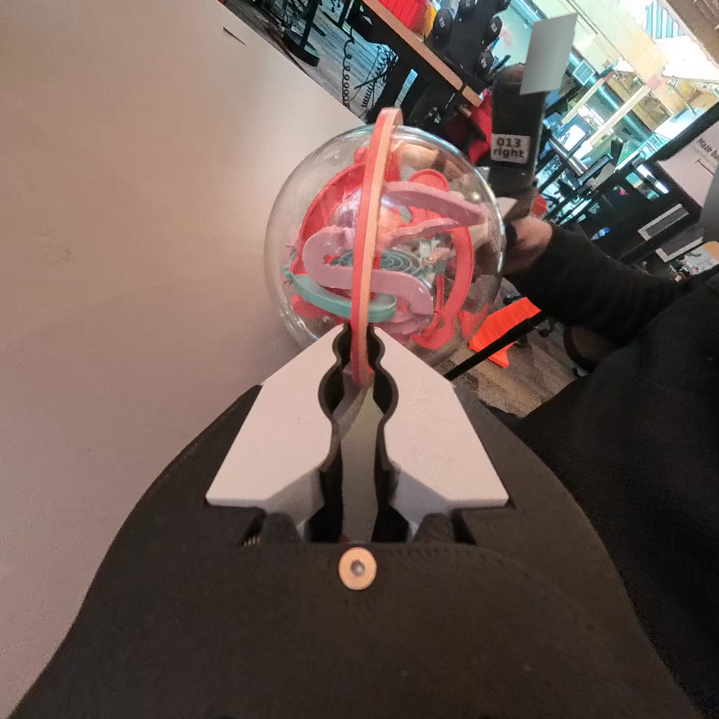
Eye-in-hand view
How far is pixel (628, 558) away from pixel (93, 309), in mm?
About 340 mm, straight-line.
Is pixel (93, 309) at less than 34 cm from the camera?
yes
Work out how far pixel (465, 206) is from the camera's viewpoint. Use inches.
Roughly 6 in from the viewpoint.
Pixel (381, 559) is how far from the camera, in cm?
5 cm from the camera.
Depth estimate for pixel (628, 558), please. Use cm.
Close to 17 cm.
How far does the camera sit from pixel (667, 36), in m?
Around 4.30 m.
